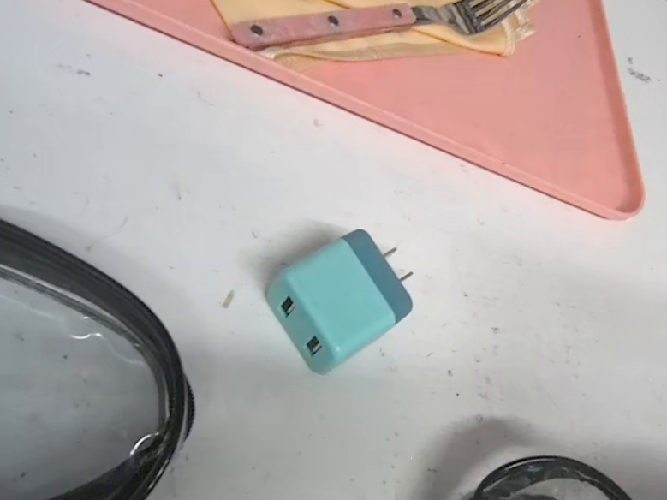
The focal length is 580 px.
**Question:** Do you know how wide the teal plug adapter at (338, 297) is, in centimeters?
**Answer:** Roughly 4.9 centimeters

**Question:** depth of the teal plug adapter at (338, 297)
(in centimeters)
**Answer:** Roughly 22.7 centimeters

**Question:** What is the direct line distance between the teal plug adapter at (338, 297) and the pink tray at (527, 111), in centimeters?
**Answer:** Roughly 22.7 centimeters

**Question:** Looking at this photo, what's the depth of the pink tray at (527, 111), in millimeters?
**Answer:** Roughly 387 millimeters

